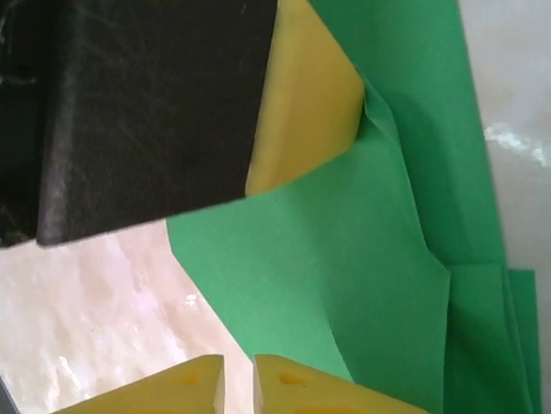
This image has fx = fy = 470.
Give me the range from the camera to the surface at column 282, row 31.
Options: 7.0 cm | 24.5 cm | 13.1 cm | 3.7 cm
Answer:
7.0 cm
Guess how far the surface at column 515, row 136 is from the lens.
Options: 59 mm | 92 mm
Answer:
92 mm
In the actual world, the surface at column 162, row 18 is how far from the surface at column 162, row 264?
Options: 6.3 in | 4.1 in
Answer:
4.1 in
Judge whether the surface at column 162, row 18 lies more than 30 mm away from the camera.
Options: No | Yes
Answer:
Yes
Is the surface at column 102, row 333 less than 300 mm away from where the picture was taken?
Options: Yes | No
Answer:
Yes
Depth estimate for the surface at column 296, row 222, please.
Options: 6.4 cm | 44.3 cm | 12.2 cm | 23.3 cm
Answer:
12.2 cm
